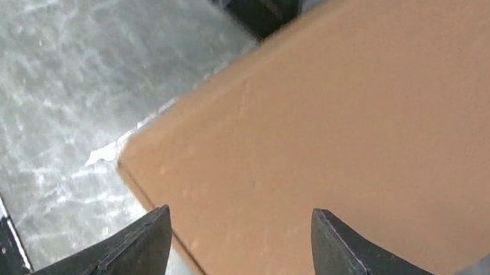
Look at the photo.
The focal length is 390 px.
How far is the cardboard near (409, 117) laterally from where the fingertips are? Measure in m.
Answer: 0.095 right
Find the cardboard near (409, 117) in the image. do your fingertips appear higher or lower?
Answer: lower
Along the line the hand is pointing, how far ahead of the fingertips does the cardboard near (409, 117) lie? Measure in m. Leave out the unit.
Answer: 0.088
